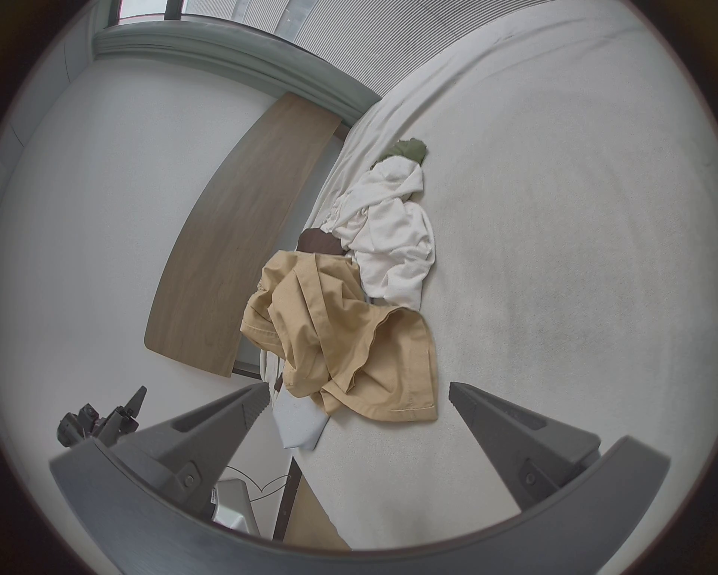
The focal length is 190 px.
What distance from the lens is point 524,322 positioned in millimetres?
112

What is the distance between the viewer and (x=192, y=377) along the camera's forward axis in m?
0.612

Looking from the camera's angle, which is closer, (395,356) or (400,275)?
(395,356)

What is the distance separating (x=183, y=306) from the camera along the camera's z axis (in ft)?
1.916

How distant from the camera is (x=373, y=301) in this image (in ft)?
0.888

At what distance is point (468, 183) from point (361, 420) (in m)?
0.309

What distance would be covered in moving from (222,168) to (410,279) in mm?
957

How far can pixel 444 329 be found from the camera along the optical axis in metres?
0.169

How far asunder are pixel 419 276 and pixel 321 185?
3.123ft

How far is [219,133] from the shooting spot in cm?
67.9

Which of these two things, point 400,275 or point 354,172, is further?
point 354,172

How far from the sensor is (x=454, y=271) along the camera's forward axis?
180mm

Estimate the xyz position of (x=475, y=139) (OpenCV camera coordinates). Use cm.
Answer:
(15.9, -20.1, 19.7)

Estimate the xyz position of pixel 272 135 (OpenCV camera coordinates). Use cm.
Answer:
(-43.5, -76.9, 76.7)

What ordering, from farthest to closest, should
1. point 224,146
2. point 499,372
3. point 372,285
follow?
1. point 224,146
2. point 372,285
3. point 499,372

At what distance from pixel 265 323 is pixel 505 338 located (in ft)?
1.006

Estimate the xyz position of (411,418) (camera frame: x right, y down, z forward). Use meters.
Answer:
(0.046, 0.113, 0.146)

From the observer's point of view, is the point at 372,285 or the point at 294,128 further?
the point at 294,128

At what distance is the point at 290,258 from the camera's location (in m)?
0.339

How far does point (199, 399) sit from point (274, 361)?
50.3cm

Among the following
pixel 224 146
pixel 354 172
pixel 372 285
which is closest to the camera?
pixel 372 285

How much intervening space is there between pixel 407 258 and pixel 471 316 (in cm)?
9.4

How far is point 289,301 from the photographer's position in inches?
8.56
